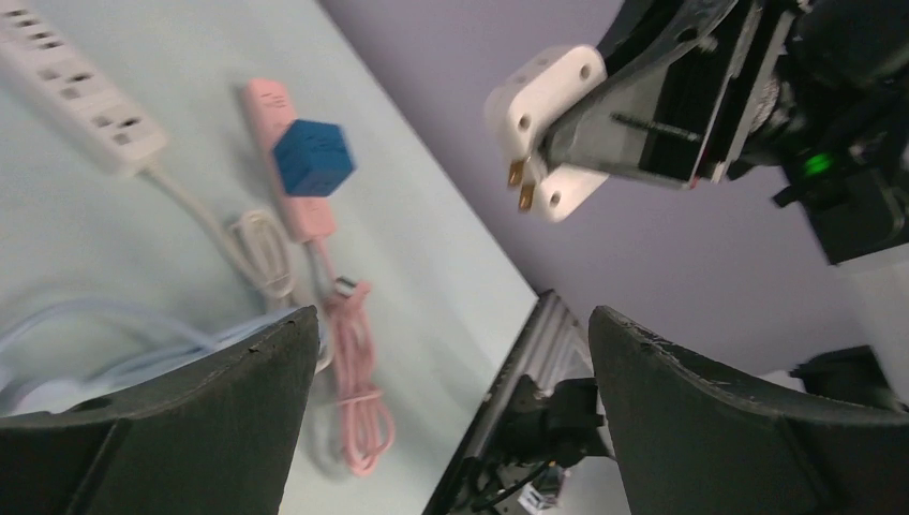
Q1. Hand placement for shoving the blue cube socket near 313,160 toward the gripper: left or right side of it, from the camera's view?
A1. left

Q2. Imagine arms parked at each side of the frame. Which arm, left or right, would need to stretch less to reach the white power strip near 45,67?
A2. left

Q3. Packing a shelf left to right in the order shown in the photo, does the white power strip near 45,67 go in before or after the blue cube socket near 313,160?
A3. before

